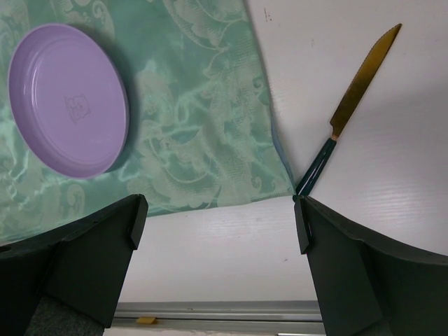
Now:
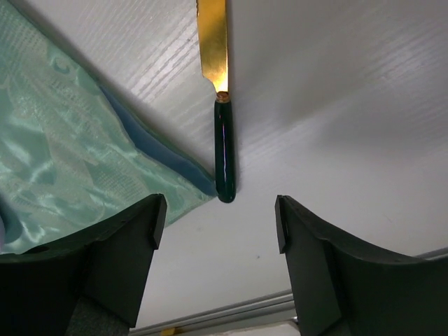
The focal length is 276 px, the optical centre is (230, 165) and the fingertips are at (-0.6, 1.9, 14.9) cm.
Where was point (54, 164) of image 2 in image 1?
[198, 130]
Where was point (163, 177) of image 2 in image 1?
[269, 167]
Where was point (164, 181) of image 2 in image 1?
[267, 170]
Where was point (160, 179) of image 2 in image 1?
[265, 168]
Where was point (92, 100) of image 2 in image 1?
[259, 106]
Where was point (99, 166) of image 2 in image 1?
[224, 145]
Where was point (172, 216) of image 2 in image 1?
[257, 197]
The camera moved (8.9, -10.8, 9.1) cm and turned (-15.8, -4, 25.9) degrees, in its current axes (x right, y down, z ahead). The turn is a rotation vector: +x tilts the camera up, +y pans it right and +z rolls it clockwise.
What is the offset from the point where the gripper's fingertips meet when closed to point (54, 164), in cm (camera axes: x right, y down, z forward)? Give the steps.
In image 1: (198, 130)
Lens distortion: small
With the camera's turn undone = (198, 130) rotated by (15.8, 4, -25.9) degrees = (185, 66)
Disparity in x = 185 - 54 = 131 px
Pixels from centre = 185 - 230 = -45 px
Depth = (focal length · move right - pixels from centre · move ahead) / disparity = (276 · 8.9 - (-45) · 9.1) / 131 = (2456.4 - (-409.5)) / 131 = 2865.9 / 131 = 21.9 cm
Right of the camera = (x - centre x) · depth / focal length = (54 - 230) · 21.9 / 276 = -14.0 cm
Down from the camera = (y - centre y) · depth / focal length = (164 - 165) · 21.9 / 276 = -0.1 cm
Offset = (right, down, depth) - fingertips = (-14.0, -0.1, 21.9) - (-0.6, 1.9, 14.9) = (-13.4, -2.0, 7.0) cm
Between the fingers? no
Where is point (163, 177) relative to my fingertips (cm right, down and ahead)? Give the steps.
In image 1: (269, 167)
Lens distortion: small
With the camera's turn undone = (269, 167) rotated by (15.8, 4, -25.9) degrees = (270, 68)
Disparity in y = 68 - 177 = -109 px
Pixels from centre = 68 - 165 = -97 px
Depth = (focal length · move down - pixels from centre · move ahead) / disparity = (276 · (-10.8) - (-97) · 9.1) / (-109) = (-2980.8 - (-882.7)) / (-109) = -2098.1 / (-109) = 19.2 cm
Right of the camera = (x - centre x) · depth / focal length = (163 - 230) · 19.2 / 276 = -4.7 cm
Down from the camera = (y - centre y) · depth / focal length = (177 - 165) · 19.2 / 276 = 0.8 cm
Offset = (right, down, depth) - fingertips = (-4.7, 0.8, 19.2) - (-0.6, 1.9, 14.9) = (-4.1, -1.1, 4.3) cm
Between the fingers? no
